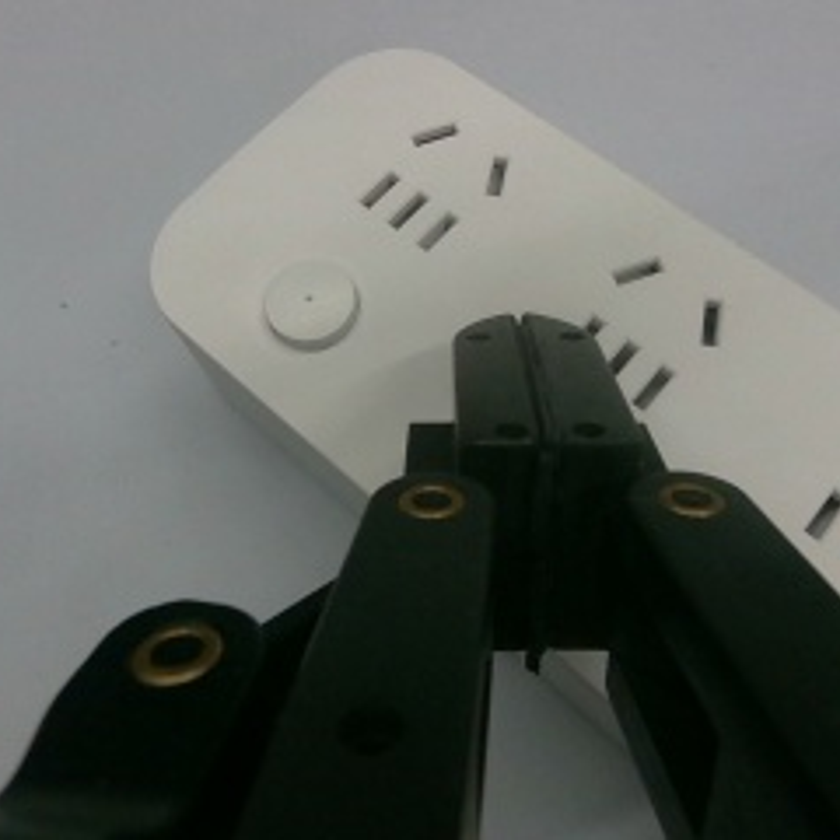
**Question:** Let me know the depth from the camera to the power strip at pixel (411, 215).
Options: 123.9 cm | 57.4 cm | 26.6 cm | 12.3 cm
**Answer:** 12.3 cm

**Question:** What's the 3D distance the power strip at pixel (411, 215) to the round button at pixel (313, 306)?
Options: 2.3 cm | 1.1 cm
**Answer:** 2.3 cm

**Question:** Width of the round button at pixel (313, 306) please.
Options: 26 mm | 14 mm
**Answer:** 14 mm

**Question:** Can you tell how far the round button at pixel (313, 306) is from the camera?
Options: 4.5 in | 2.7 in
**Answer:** 4.5 in

